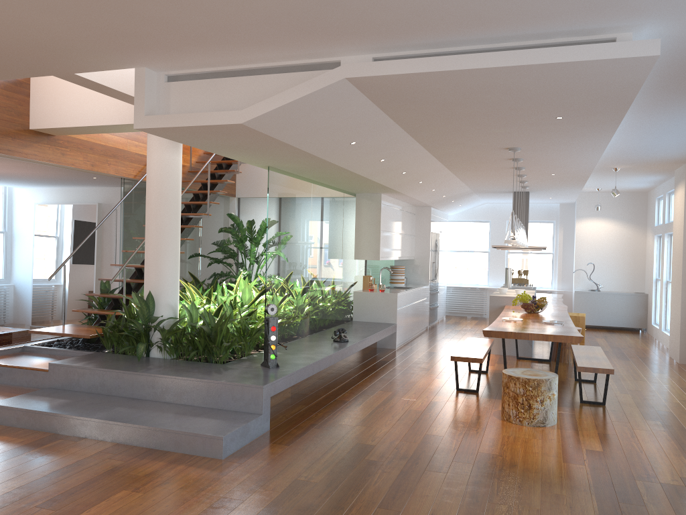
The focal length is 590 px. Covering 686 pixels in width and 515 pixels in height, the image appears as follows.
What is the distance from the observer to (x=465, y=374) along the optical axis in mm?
6979

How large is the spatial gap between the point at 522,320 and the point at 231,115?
3.99 metres

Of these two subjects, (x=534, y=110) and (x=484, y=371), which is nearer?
(x=534, y=110)

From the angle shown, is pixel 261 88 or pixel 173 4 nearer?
pixel 173 4

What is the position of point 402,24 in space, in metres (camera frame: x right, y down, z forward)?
(0.33, -1.31, 3.35)

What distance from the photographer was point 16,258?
33.9ft

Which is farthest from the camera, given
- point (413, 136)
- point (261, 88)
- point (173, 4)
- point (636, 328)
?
point (636, 328)

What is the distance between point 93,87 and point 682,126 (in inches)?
213

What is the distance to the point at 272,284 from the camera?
246 inches

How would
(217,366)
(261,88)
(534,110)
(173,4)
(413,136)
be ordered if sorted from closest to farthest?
(173,4)
(261,88)
(534,110)
(217,366)
(413,136)

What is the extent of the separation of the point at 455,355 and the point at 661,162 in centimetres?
436

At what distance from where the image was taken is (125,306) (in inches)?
229

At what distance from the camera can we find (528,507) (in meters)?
3.36

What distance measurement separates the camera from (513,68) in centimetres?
351

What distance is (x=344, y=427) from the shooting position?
15.7ft

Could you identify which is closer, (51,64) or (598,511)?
(598,511)

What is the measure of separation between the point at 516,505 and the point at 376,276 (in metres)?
6.84

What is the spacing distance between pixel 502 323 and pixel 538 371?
98 cm

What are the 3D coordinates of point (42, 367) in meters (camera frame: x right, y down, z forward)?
(-2.69, 0.98, 5.31)

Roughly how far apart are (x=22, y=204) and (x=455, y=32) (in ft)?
30.3

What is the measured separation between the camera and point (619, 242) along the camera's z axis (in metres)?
11.8

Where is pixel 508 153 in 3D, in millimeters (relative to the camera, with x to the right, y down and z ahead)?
(1801, -1136, 6479)

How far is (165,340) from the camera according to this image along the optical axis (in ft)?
18.2
